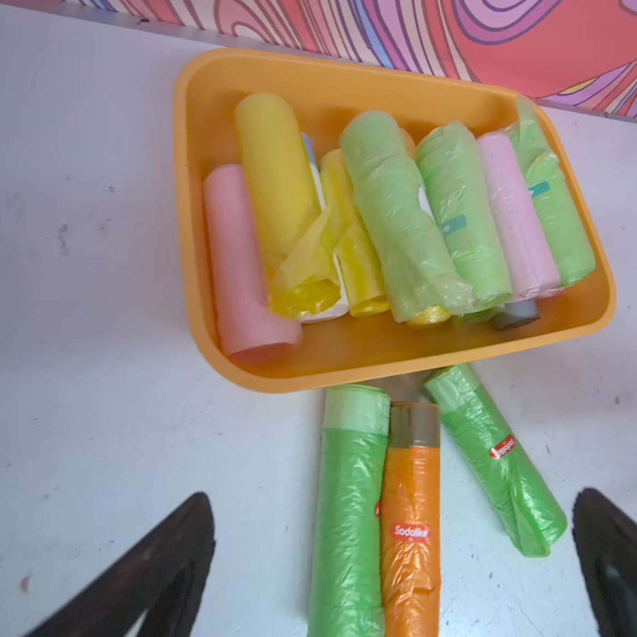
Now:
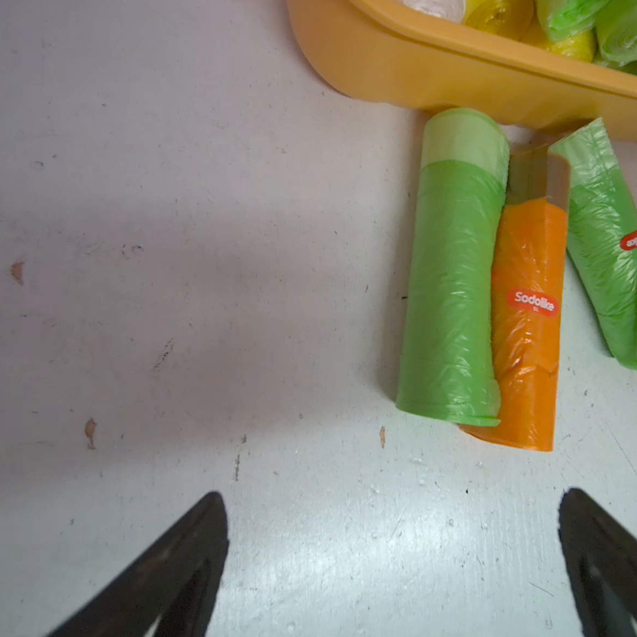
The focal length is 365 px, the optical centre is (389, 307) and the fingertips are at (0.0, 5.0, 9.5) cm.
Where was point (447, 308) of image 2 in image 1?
[336, 557]
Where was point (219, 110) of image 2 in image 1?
[171, 417]
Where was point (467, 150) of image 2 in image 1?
[349, 419]
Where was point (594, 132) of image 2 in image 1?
[455, 373]
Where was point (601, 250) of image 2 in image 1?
[479, 457]
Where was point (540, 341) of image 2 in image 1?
[417, 566]
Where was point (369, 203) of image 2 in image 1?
[288, 455]
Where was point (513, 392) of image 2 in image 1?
[394, 620]
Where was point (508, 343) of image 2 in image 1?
[391, 572]
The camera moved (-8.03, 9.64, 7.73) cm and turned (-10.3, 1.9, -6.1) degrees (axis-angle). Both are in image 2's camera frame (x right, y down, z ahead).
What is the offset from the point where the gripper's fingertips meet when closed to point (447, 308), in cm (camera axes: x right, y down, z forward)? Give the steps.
Match in image 1: (336, 557)
Lens distortion: small, but non-square pixels can throw off triangulation
Estimated depth ≈ 17.0 cm
Right of the camera = (x − centre x) × depth ÷ focal length = (447 − 389) × 17.0 ÷ 365 = 2.7 cm
Down from the camera = (y − centre y) × depth ÷ focal length = (308 − 307) × 17.0 ÷ 365 = 0.0 cm
From the fingertips = (right, down, depth) − fingertips = (2.7, 0.0, 17.0) − (0.0, 5.0, 9.5) = (2.7, -5.0, 7.5) cm
Between the fingers? no
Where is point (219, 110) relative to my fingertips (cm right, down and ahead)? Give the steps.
Match in image 1: (171, 417)
Lens distortion: small, but non-square pixels can throw off triangulation
Estimated depth ≈ 17.4 cm
Right of the camera ≈ -8.1 cm
Down from the camera ≈ -8.8 cm
From the fingertips = (right, down, depth) − fingertips = (-8.1, -8.8, 17.4) − (0.0, 5.0, 9.5) = (-8.1, -13.8, 7.9) cm
Between the fingers? no
